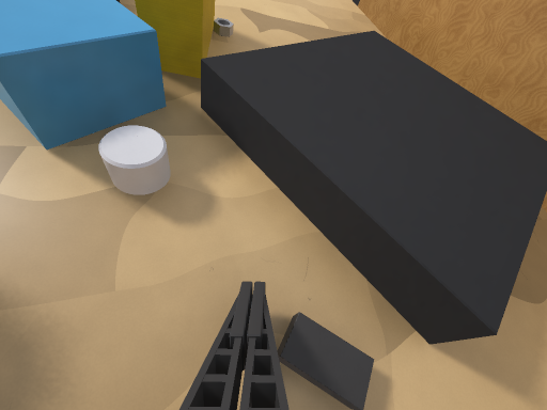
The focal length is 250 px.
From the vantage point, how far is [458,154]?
17.9cm

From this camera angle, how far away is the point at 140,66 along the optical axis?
0.516 feet

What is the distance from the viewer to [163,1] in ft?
0.585

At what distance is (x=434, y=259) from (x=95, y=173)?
0.624 ft

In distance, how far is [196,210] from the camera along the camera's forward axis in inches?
5.87

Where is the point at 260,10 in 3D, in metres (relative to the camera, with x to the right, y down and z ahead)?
(-0.019, -0.274, 0.350)

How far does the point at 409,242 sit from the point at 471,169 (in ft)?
0.319

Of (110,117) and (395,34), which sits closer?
(110,117)

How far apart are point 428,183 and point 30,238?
0.217 meters

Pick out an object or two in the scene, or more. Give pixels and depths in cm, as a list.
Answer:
- cylinder (136, 159): 12.8 cm
- block (326, 361): 11.0 cm
- box (77, 66): 13.2 cm
- nut (223, 27): 27.3 cm

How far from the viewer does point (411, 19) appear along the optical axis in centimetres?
47.1

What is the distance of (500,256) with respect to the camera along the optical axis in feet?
0.430

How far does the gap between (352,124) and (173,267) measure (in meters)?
0.142

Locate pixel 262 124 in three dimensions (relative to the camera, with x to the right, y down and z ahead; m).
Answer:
(-0.007, -0.050, 0.155)

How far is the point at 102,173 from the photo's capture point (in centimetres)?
14.8

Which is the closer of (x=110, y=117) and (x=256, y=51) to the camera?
(x=110, y=117)

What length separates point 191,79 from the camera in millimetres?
221

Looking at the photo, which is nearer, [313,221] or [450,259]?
[450,259]
